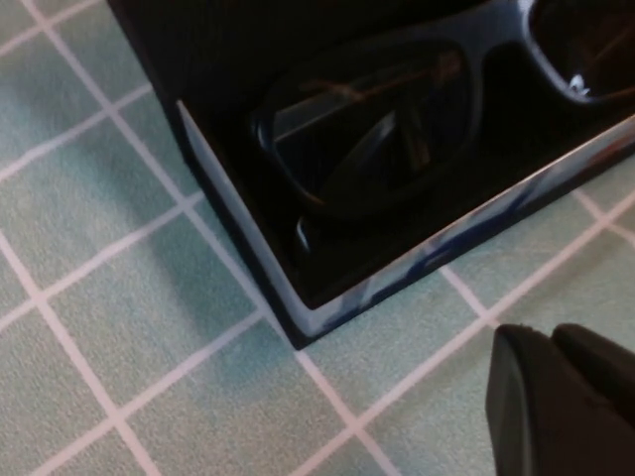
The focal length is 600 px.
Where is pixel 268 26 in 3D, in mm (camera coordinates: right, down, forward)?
(-12, -58, 158)

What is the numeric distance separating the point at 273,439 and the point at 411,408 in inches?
1.52

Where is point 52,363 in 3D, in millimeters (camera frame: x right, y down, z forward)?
(-73, 33, 169)

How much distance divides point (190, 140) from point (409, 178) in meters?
0.063

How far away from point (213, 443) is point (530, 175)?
0.110 metres

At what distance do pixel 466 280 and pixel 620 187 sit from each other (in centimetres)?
5.9

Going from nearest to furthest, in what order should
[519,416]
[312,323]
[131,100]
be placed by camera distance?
1. [519,416]
2. [312,323]
3. [131,100]

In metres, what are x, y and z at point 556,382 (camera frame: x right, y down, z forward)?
(0.035, 0.020, 0.087)

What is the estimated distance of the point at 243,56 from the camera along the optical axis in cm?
15.8

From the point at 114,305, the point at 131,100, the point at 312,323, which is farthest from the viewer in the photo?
the point at 131,100

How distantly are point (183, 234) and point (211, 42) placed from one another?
58 mm

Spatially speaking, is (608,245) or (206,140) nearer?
(206,140)

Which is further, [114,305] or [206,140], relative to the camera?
[114,305]

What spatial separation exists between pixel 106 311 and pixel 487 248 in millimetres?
114

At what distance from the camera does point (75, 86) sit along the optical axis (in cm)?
20.1

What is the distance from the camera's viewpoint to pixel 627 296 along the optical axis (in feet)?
0.579

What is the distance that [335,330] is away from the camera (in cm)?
17.2

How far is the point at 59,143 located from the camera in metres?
0.193

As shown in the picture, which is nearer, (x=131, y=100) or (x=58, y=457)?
(x=58, y=457)

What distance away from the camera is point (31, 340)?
172mm

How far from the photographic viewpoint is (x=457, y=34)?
0.163m

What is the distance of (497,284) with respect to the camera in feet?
0.582

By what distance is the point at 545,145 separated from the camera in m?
0.182
